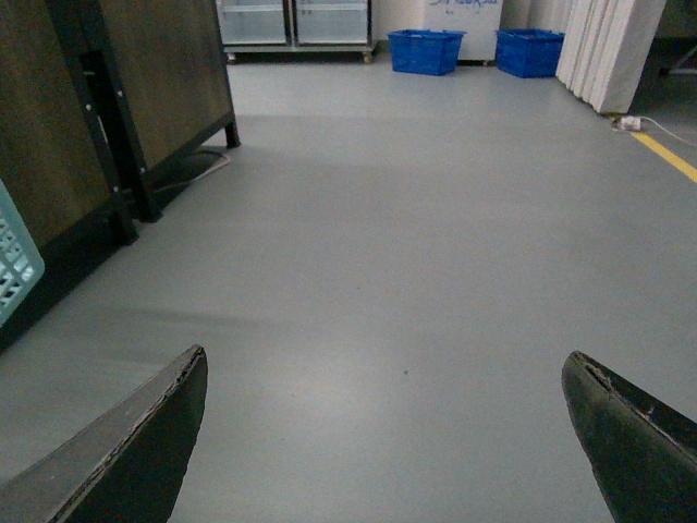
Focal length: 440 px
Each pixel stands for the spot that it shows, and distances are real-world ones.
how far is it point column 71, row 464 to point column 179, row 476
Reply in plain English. The distance separating point column 71, row 464 and point column 179, row 476 is roughly 2.7 cm.
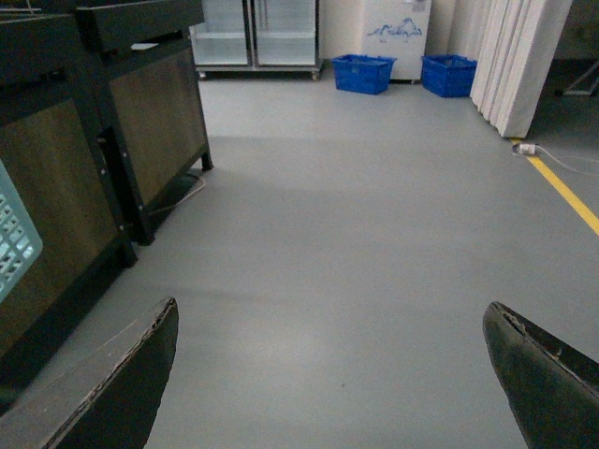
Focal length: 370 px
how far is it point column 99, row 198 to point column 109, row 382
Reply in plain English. The distance separating point column 99, row 198 and point column 109, row 382 is roughly 103.3 cm.
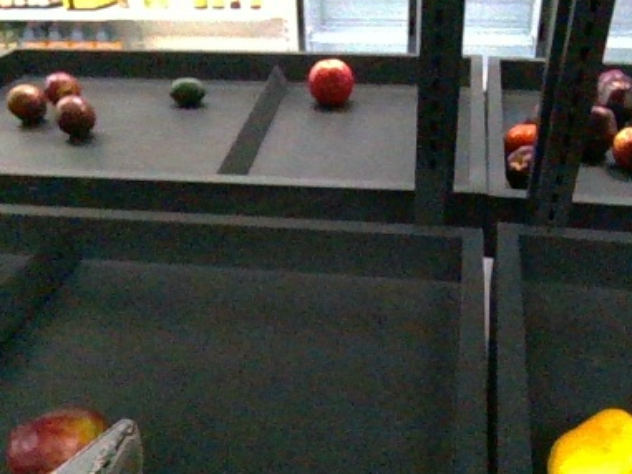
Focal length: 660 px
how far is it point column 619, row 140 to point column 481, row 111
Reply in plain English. The distance separating point column 619, row 140 and point column 481, row 111 is roughly 26.4 cm.
